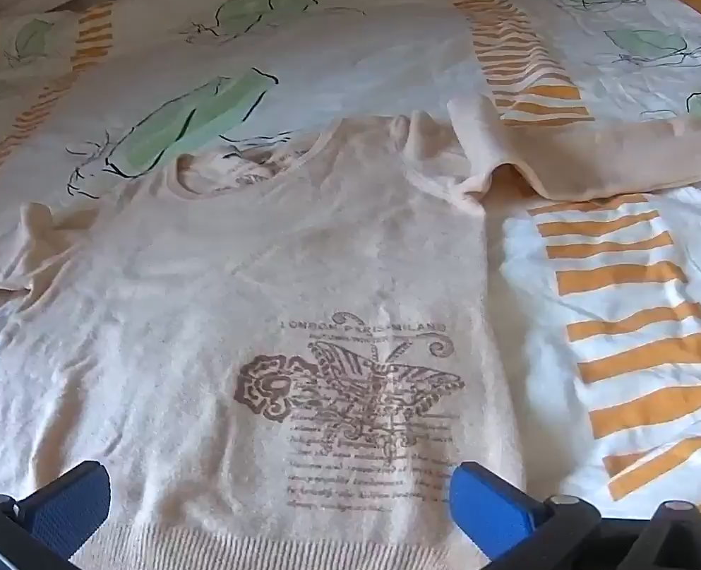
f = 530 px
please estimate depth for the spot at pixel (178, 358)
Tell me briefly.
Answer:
The camera is 302 mm from the spot at pixel (178, 358).
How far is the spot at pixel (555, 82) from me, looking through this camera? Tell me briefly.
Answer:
About 494 mm from the camera.
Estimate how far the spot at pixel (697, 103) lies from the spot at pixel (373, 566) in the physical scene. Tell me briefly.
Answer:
Estimated: 532 mm.
